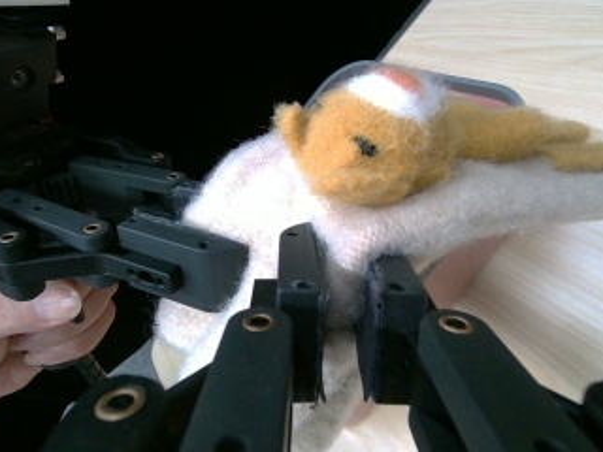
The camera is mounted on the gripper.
Which is closer to the camera if you compare the spot at pixel x=571, y=298 and the spot at pixel x=432, y=194?
Options: the spot at pixel x=432, y=194 | the spot at pixel x=571, y=298
=> the spot at pixel x=432, y=194
Tell me how much more distant the spot at pixel x=515, y=183 is than the spot at pixel x=413, y=253.
=> 1 in
Tell me the distance between the camera and the spot at pixel x=483, y=147.
Options: 4 in | 7 in
=> 4 in
